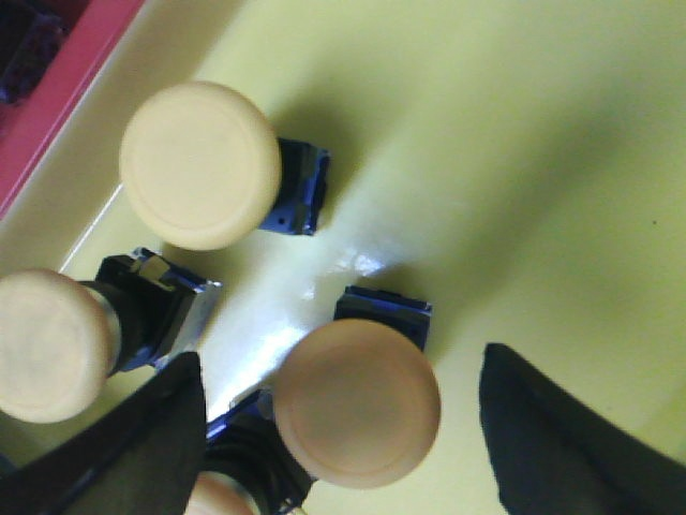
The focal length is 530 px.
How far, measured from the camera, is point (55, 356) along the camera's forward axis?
0.13m

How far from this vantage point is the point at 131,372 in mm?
211

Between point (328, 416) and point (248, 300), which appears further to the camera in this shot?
point (248, 300)

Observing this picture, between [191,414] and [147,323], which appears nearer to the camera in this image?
[191,414]

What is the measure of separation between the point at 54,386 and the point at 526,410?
11.1 cm

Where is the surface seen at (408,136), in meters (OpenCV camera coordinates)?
(0.025, -0.040, 0.193)

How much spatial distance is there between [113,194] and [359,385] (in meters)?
0.14

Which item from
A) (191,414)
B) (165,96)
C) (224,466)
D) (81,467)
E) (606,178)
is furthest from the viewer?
(606,178)

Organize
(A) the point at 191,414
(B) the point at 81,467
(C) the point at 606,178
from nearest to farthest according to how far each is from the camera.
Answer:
(B) the point at 81,467
(A) the point at 191,414
(C) the point at 606,178

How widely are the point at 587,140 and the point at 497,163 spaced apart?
31mm

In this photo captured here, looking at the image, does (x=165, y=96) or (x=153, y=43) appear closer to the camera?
(x=165, y=96)

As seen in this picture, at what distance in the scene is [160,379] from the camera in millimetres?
98

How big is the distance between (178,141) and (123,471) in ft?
0.25

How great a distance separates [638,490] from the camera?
64 mm

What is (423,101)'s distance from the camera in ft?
0.63

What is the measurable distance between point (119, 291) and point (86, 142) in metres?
0.06

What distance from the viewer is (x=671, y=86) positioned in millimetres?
179

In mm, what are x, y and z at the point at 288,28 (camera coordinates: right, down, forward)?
(-19, -81, 198)

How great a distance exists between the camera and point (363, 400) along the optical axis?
4.96 inches

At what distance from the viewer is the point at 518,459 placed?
95 millimetres

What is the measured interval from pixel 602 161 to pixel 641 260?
0.04m

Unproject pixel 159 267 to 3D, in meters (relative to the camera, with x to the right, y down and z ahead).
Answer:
(-0.060, 0.007, 0.176)

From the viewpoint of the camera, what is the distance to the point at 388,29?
19.3 cm
